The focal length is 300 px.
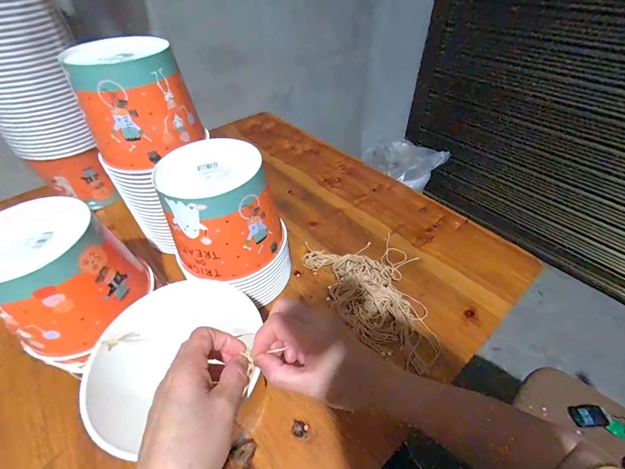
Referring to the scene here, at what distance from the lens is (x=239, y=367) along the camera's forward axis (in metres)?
0.245

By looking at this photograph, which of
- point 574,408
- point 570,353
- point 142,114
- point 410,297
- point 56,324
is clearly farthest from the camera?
point 570,353

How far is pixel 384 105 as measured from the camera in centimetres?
119.4

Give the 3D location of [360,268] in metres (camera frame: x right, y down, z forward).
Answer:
(0.079, 0.056, 0.489)

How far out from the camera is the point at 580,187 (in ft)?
1.062

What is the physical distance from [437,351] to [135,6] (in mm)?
906

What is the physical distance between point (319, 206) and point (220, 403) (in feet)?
1.505

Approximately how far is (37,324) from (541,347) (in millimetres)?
1454

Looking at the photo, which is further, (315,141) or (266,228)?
(315,141)

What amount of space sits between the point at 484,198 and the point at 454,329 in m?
0.299

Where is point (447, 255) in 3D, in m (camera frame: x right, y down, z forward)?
(0.238, 0.037, 0.521)

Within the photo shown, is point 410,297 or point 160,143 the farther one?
point 410,297

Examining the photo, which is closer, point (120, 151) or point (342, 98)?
point (120, 151)

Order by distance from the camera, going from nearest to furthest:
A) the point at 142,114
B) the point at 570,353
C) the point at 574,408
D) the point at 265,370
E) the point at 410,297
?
the point at 265,370 → the point at 142,114 → the point at 410,297 → the point at 574,408 → the point at 570,353

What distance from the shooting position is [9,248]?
321 mm

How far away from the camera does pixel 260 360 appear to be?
261 mm

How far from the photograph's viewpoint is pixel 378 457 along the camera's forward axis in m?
0.327

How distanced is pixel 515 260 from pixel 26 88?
0.853 m

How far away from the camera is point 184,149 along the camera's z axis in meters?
0.400

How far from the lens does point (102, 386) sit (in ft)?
0.903

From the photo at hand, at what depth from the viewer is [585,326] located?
112.5 cm

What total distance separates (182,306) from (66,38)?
1.601 ft

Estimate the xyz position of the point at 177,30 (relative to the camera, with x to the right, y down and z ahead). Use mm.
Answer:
(-344, -518, 754)
